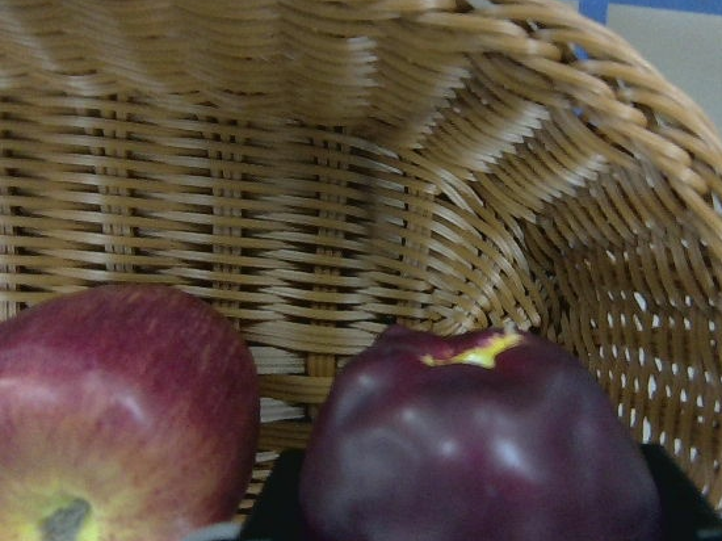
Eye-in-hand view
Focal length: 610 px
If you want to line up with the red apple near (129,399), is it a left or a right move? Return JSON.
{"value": "left"}
